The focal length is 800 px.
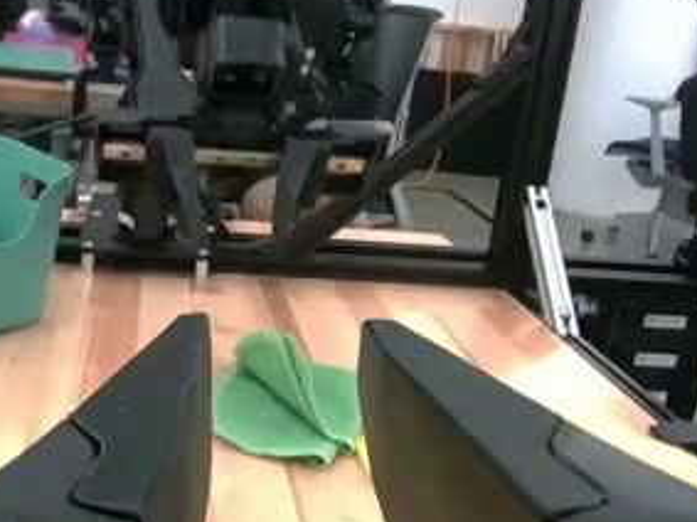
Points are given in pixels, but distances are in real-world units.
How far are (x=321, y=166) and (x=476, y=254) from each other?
43.7cm

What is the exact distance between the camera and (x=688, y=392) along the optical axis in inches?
38.39

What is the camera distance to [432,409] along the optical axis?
0.270ft

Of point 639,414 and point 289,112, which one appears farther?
point 639,414

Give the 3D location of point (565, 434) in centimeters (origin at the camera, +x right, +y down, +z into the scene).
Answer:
(1.9, 1.6, 7.7)

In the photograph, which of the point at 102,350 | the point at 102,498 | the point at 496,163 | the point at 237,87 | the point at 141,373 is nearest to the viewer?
the point at 102,498

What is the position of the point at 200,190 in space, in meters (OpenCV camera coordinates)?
(-0.095, -0.045, 0.504)

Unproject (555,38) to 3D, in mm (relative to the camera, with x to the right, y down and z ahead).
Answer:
(198, -218, 809)

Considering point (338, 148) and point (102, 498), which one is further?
point (338, 148)

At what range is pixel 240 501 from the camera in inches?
18.10

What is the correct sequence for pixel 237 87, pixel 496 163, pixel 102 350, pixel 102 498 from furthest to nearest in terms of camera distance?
pixel 496 163 → pixel 102 350 → pixel 237 87 → pixel 102 498

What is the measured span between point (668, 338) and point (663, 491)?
0.945 m

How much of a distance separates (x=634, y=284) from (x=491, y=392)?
0.897 m

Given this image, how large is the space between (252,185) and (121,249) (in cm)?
30.0

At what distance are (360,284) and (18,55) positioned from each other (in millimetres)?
1711

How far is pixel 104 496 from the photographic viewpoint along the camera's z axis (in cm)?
6.0

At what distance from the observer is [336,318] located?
752 mm

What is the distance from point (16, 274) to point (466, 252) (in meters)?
0.511

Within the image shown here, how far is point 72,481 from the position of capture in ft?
0.202

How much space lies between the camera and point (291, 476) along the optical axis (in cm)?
49.3

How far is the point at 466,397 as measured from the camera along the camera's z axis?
0.084m

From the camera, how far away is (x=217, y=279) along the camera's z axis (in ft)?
2.625

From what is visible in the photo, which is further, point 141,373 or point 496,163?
point 496,163
